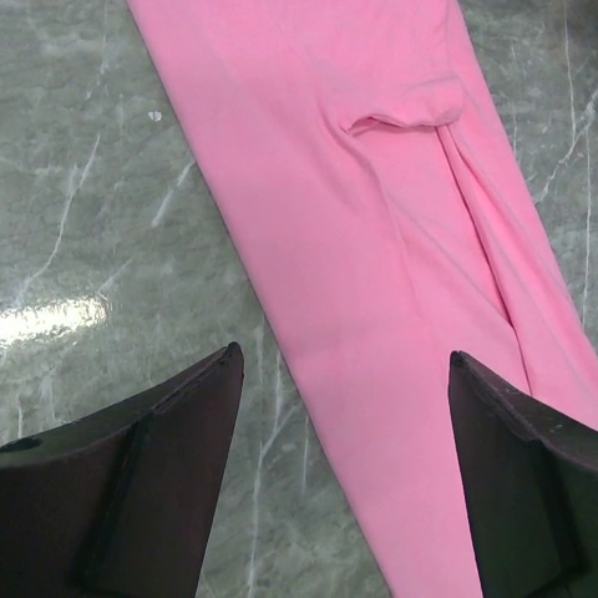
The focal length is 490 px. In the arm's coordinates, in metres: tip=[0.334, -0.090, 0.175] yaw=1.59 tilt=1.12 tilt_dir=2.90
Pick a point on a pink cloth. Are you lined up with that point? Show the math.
Pink cloth: at (341, 123)
Going straight down, the gripper lands at: (227, 371)
Offset right in the picture: about 0.063 m
Offset up in the picture: about 0.170 m
Picture right, in the arm's axes = (cos(yaw), sin(yaw)) = (cos(1.59), sin(1.59)) = (-0.019, 1.000)
Picture up, in the arm's axes = (-sin(yaw), cos(yaw)) = (-1.000, -0.019)
Move = offset right * picture right + offset up * picture up = 0.063 * (-0.019, 1.000) + 0.170 * (-1.000, -0.019) = (-0.171, 0.060) m
Target = tip + move = (0.334, -0.090) + (-0.171, 0.060) = (0.163, -0.030) m
Length of the move = sqrt((-0.171)^2 + 0.060^2) = 0.181 m
Lined up (within 0.02 m)? 0.181 >= 0.02, so no
